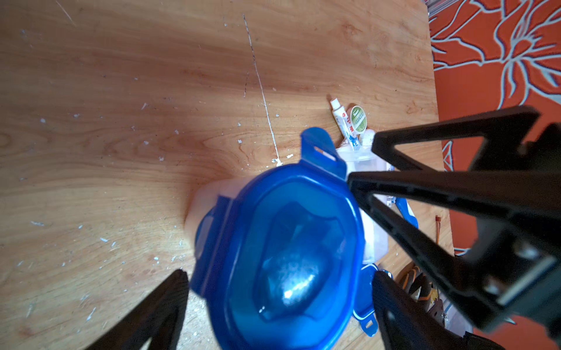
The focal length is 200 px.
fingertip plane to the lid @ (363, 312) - 12 cm.
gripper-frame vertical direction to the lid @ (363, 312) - Down.
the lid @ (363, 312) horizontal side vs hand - Right.
